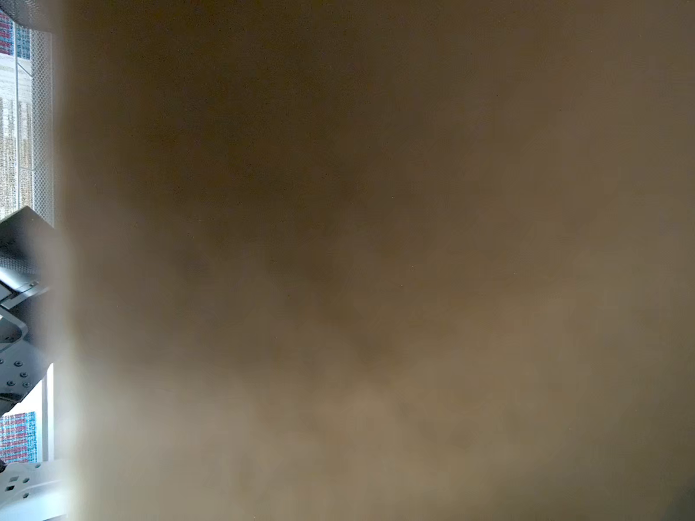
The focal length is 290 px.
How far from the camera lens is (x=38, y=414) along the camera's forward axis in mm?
586

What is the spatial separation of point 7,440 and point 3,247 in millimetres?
663

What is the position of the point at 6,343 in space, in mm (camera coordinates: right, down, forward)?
(-316, 72, 245)

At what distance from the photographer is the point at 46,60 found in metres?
0.51

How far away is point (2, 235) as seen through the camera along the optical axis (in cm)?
22.1

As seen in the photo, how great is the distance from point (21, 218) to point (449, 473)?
357 millimetres

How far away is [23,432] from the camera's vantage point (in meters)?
0.58

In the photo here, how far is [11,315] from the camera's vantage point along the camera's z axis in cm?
24.2

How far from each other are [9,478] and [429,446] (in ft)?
1.86

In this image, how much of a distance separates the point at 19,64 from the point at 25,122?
0.10 m

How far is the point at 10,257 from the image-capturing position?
227 millimetres

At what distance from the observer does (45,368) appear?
0.26 metres

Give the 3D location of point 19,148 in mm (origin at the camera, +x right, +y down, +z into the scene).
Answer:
(-637, -204, 510)

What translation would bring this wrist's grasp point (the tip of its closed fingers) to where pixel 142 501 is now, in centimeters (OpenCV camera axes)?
(-3.0, -0.5, -4.0)

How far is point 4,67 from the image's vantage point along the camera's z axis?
0.48m

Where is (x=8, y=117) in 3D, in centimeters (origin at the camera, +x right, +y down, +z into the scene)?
(-64.4, -25.5, 49.6)

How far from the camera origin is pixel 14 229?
22.6 cm
